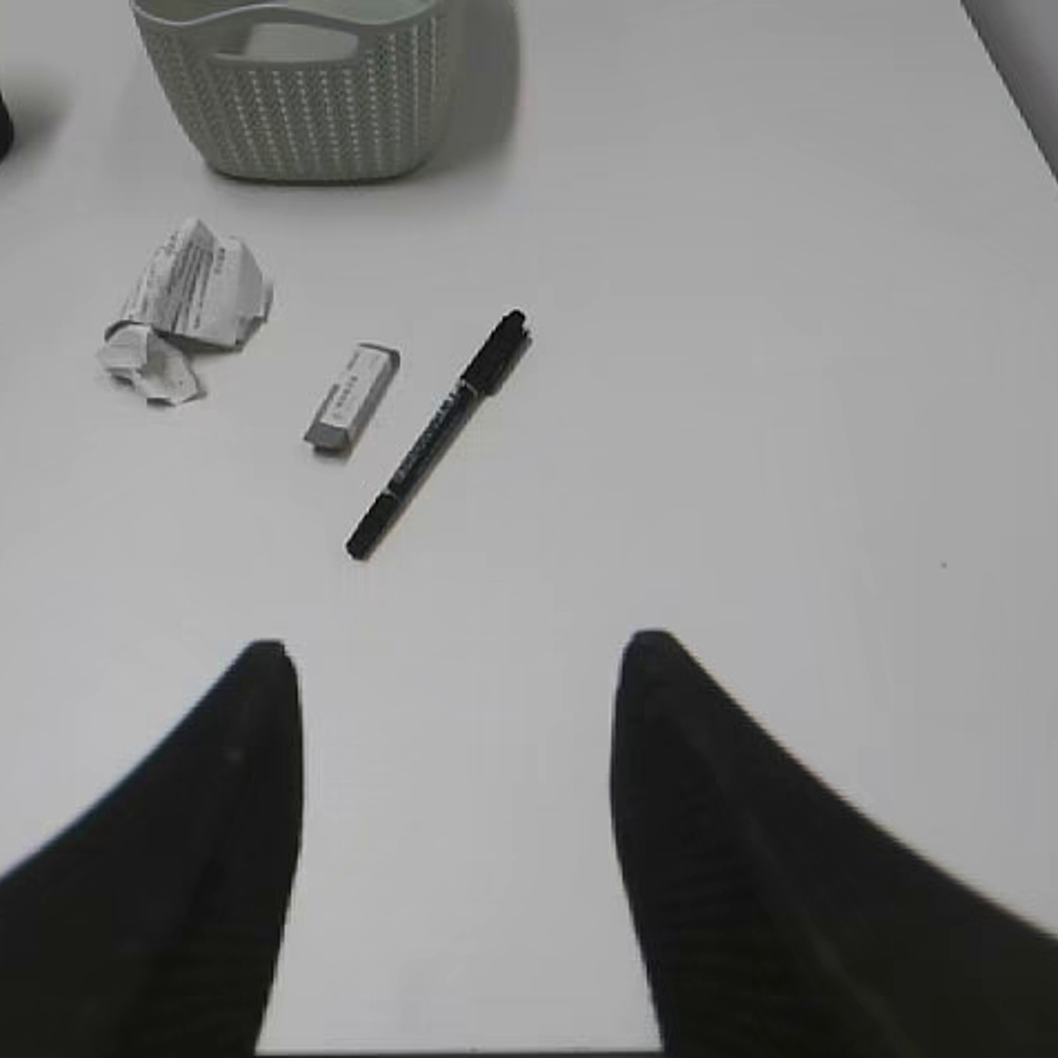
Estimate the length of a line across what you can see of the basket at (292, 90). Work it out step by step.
Real size ≈ 12.9 cm
Opposite edges: (165, 91), (450, 91)
Size in the image = 450 - 165 = 285 px
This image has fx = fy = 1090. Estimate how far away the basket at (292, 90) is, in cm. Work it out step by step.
Depth = focal length × real size / size in the image = 1090 × 12.9 / 285 = 49.3 cm
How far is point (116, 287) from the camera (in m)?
0.499
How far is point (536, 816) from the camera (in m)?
0.341
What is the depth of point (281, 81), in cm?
47.9
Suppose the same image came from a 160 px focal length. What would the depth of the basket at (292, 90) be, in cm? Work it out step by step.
Depth = focal length × real size / size in the image = 160 × 12.9 / 285 = 7.2 cm
